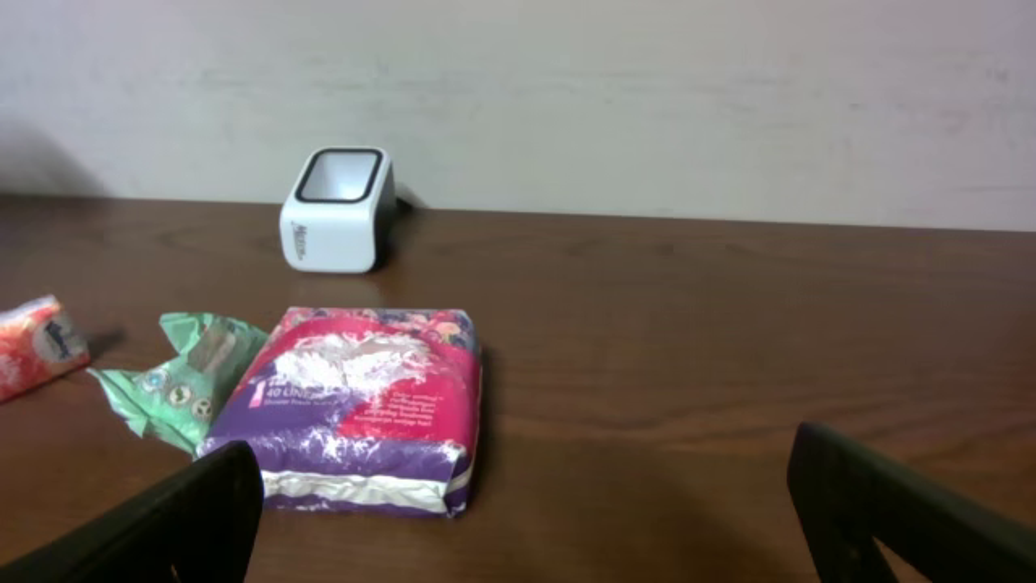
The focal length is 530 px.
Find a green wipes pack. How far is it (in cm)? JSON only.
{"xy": [167, 399], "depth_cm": 29.0}
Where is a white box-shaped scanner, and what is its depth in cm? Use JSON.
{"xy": [340, 204], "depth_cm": 47.0}
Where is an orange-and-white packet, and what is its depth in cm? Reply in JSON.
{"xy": [44, 350], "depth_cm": 34.9}
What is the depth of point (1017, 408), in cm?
33.7
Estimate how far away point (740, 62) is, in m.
0.508
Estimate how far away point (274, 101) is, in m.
0.581
